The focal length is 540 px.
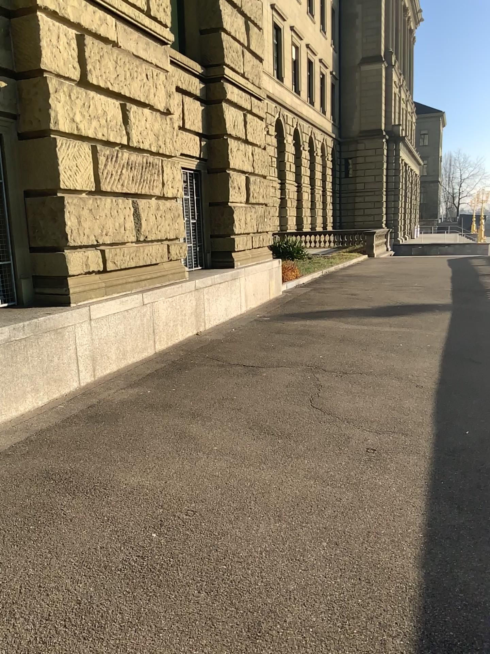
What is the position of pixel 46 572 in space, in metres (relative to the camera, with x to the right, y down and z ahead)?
(-0.85, 1.08, 2.33)

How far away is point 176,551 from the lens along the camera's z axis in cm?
246

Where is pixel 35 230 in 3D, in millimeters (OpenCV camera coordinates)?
(-1888, -814, 4906)

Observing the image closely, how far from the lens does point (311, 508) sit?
2.85 m

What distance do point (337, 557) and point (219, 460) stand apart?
1.15 m

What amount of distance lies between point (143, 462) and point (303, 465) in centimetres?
100

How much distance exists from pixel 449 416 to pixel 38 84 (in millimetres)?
4420

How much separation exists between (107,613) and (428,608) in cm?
126

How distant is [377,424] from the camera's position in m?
4.00

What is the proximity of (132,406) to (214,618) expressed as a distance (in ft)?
8.17

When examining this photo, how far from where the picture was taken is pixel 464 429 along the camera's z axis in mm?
3758

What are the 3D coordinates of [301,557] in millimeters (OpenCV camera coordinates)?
(258, 1069, 2441)

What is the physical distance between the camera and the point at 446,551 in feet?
8.17

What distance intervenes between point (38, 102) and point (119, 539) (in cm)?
387

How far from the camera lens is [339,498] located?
2.95 meters

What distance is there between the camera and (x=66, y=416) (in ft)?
13.7

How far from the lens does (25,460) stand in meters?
3.41

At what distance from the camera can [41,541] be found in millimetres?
2549
